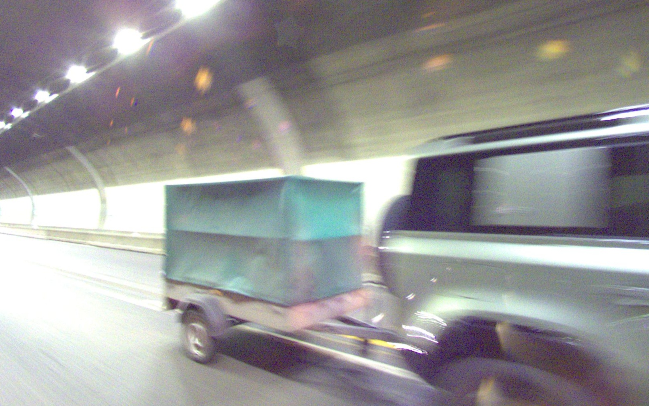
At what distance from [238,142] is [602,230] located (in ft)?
55.0

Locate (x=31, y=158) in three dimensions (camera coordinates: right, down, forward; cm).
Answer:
(-2554, -376, 3342)

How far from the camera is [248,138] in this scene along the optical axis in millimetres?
17057

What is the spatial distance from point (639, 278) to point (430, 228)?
2.93 ft

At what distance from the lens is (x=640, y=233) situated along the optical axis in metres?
1.69

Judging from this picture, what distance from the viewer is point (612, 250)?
1.74 m

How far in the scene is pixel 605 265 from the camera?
1.71m

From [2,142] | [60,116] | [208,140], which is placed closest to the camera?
[208,140]

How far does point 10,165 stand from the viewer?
3827cm

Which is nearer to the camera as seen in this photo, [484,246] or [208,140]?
[484,246]

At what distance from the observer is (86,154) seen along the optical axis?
26802 millimetres

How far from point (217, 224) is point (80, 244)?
14408 mm

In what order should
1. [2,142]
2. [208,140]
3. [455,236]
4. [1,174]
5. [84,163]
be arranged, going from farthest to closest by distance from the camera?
1. [1,174]
2. [2,142]
3. [84,163]
4. [208,140]
5. [455,236]

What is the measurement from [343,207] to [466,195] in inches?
35.4

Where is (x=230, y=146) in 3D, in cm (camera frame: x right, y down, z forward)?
(-431, -249, 1807)

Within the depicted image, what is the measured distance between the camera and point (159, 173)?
22.8 meters

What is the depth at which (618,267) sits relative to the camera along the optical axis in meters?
1.67

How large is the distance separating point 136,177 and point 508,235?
26.3m

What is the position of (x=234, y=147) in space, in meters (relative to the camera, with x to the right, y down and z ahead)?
(-4.07, -2.41, 17.86)

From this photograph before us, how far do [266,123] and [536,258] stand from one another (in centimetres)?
1486

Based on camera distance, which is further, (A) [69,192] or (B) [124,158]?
(A) [69,192]

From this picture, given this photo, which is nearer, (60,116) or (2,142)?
(60,116)

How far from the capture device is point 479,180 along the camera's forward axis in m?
2.22
